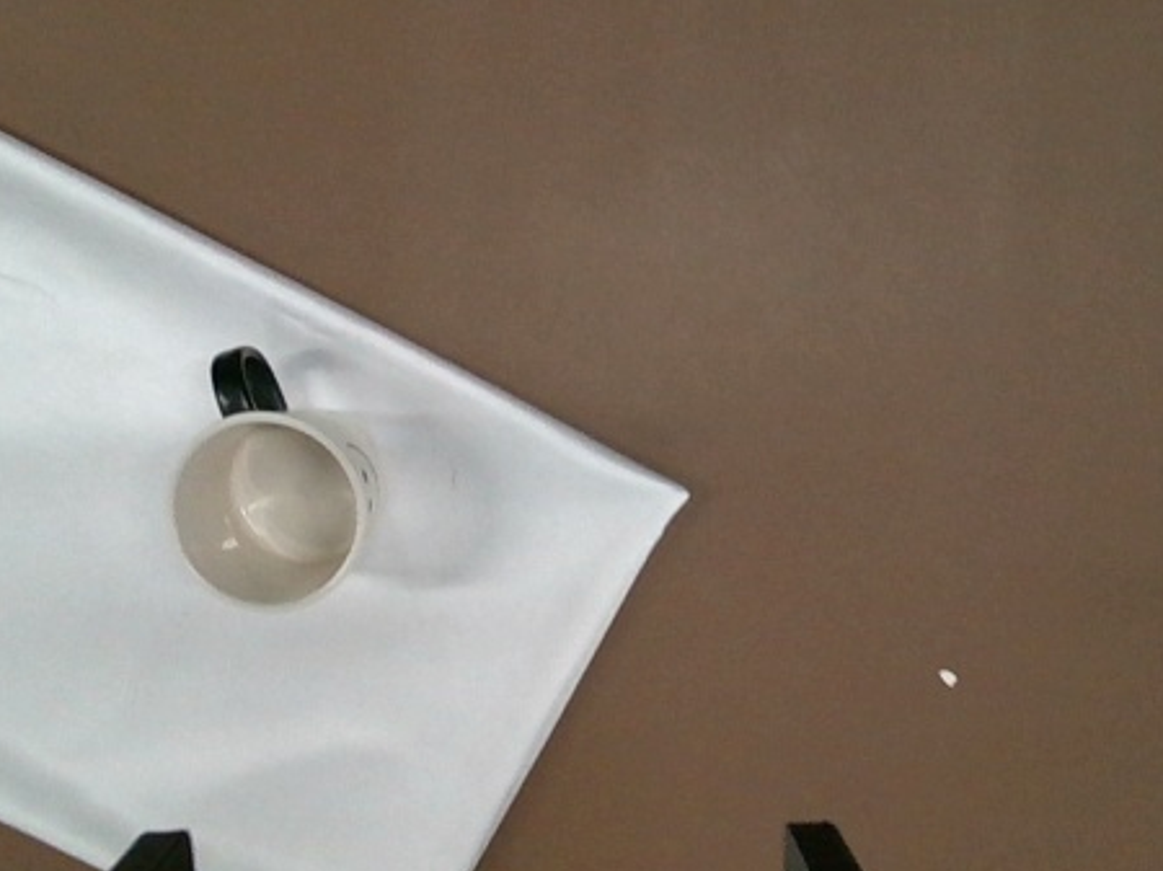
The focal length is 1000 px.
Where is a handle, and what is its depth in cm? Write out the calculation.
Position in the image: (246, 383)
Opposite edges: (246, 347), (250, 409)
Apparent size = √((250 - 246)² + (409 - 347)²) = 62 px
Physical size ≈ 3.2 cm
Depth = focal length · physical size / apparent size = 1000 · 3.2 / 62 = 51.6 cm
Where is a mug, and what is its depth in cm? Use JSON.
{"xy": [275, 487], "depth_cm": 55.0}
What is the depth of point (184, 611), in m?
0.56
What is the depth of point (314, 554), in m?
0.55
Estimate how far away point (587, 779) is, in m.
0.58
